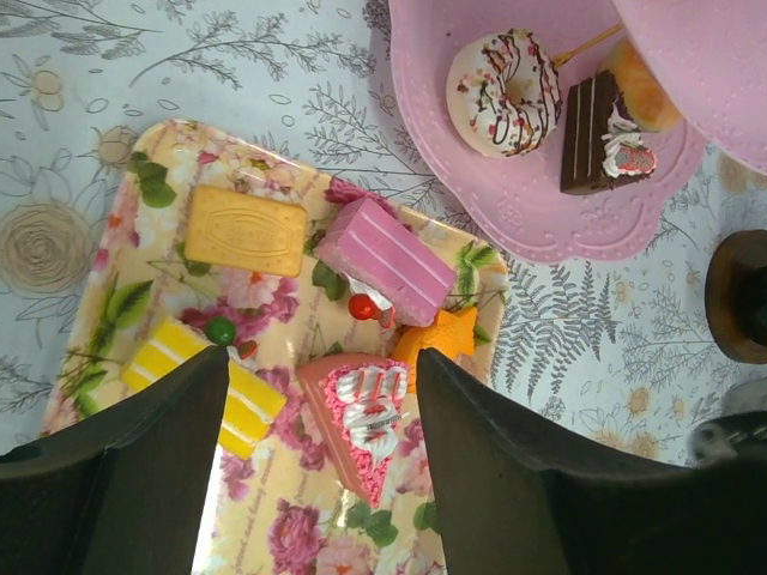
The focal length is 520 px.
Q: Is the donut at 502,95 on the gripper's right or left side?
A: right
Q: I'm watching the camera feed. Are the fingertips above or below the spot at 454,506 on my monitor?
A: above
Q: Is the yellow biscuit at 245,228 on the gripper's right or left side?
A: left
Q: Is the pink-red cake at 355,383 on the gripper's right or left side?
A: right
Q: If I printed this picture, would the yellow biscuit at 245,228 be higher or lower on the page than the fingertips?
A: higher
